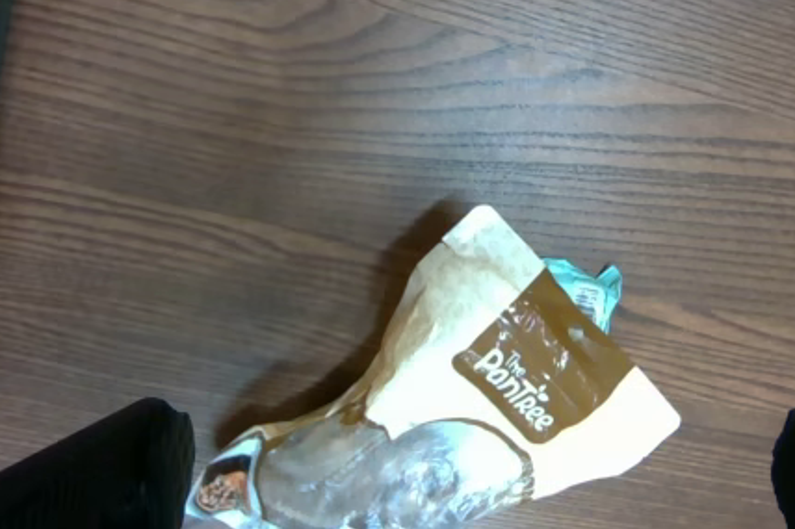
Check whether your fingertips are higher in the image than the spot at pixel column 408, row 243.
no

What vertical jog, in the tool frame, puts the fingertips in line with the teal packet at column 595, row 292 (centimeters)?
down: 10.8 cm

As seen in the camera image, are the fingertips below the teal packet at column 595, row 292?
yes

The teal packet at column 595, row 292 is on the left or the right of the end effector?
right

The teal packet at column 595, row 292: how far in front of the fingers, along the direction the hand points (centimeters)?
21.0 cm

